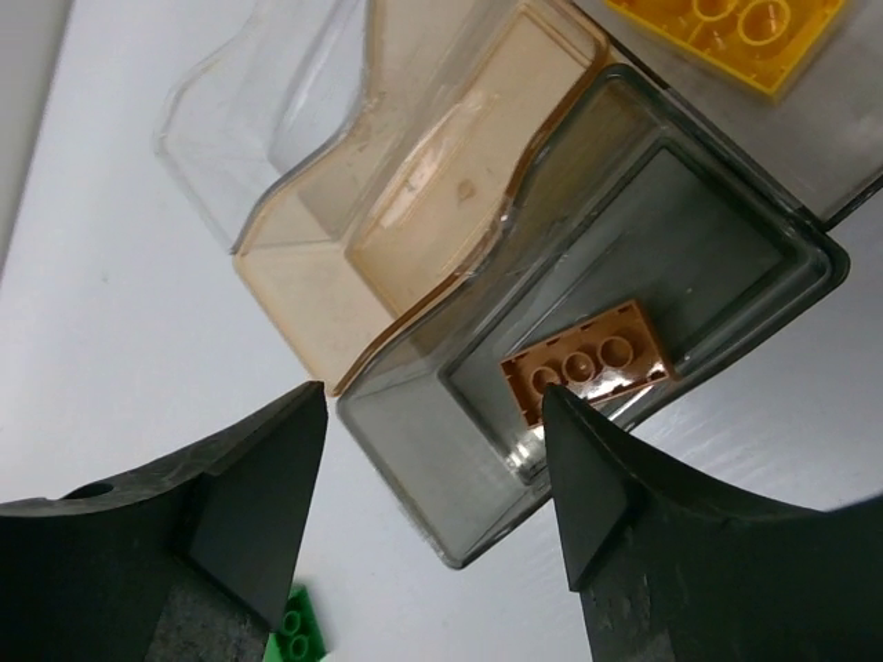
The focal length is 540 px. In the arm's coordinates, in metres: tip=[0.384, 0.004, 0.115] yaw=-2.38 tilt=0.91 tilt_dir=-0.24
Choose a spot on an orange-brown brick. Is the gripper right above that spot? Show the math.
Orange-brown brick: pixel (587, 370)
Spot straight below the gripper: (561, 350)
Error right in the picture ≈ 0.011 m
Error up in the picture ≈ -0.007 m
Picture right, in the arm's axes = (cos(yaw), sin(yaw)) = (cos(-2.38), sin(-2.38)) = (-0.724, -0.690)
Picture up, in the arm's axes = (-sin(yaw), cos(yaw)) = (0.690, -0.724)
Move = error right × picture right + error up × picture up = 0.011 × (-0.724, -0.690) + (-0.007) × (0.690, -0.724) = (-0.013, -0.003) m
Target = tip + move = (0.384, 0.004) + (-0.013, -0.003) = (0.371, 0.001) m
Length of the move = √((-0.013)² + (-0.003)²) = 0.013 m
Lined up (within 0.02 m)? 0.013 < 0.02, so yes
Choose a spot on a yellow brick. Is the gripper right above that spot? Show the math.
Yellow brick: pixel (731, 28)
Spot straight below the gripper: (561, 350)
Error right in the picture ≈ 0.058 m
Error up in the picture ≈ 0.107 m
Picture right, in the arm's axes = (cos(yaw), sin(yaw)) = (cos(-2.38), sin(-2.38)) = (-0.724, -0.690)
Picture up, in the arm's axes = (-sin(yaw), cos(yaw)) = (0.690, -0.724)
Move = error right × picture right + error up × picture up = 0.058 × (-0.724, -0.690) + 0.107 × (0.690, -0.724) = (0.032, -0.117) m
Target = tip + move = (0.384, 0.004) + (0.032, -0.117) = (0.416, -0.113) m
Length of the move = √(0.032² + (-0.117)²) = 0.121 m
Lined up (within 0.02 m)? 0.121 ≥ 0.02, so no
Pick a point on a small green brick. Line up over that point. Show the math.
Small green brick: pixel (297, 632)
Spot straight below the gripper: (561, 350)
Error right in the picture ≈ -0.170 m
Error up in the picture ≈ -0.200 m
Picture right, in the arm's axes = (cos(yaw), sin(yaw)) = (cos(-2.38), sin(-2.38)) = (-0.724, -0.690)
Picture up, in the arm's axes = (-sin(yaw), cos(yaw)) = (0.690, -0.724)
Move = error right × picture right + error up × picture up = -0.170 × (-0.724, -0.690) + (-0.200) × (0.690, -0.724) = (-0.015, 0.262) m
Target = tip + move = (0.384, 0.004) + (-0.015, 0.262) = (0.369, 0.266) m
Length of the move = √((-0.015)² + 0.262²) = 0.262 m
Lined up before the move (within 0.02 m)? 0.262 ≥ 0.02, so no
